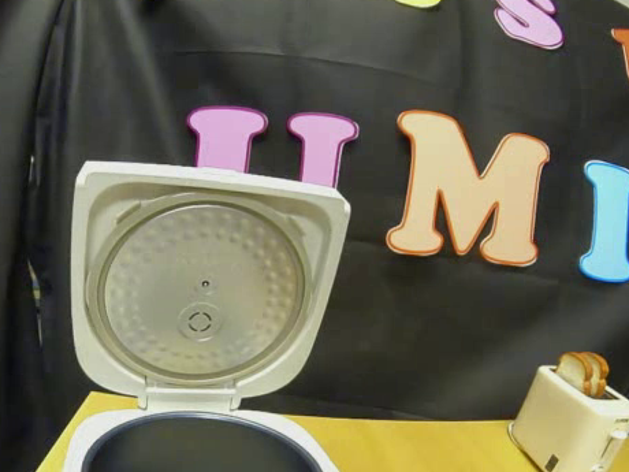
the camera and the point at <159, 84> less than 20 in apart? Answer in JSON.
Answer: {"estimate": false}
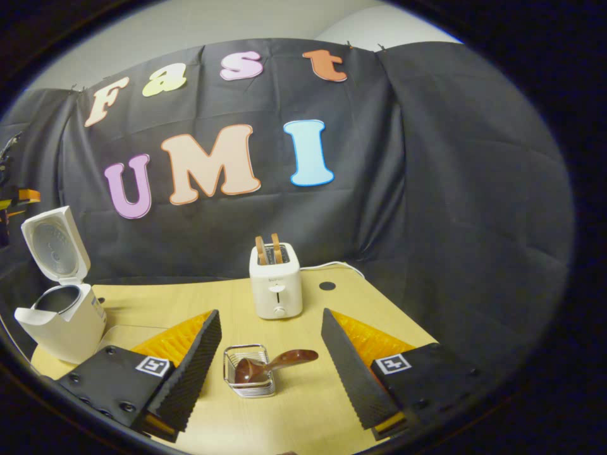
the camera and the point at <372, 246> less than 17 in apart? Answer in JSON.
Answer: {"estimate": false}
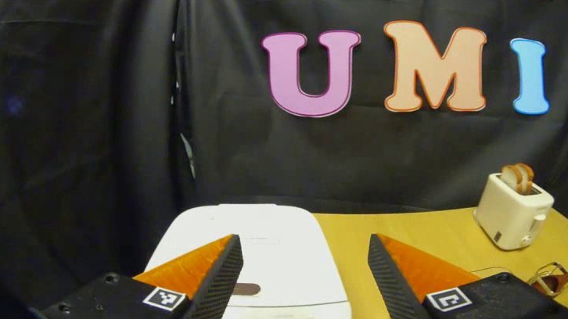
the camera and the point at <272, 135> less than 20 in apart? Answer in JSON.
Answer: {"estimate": false}
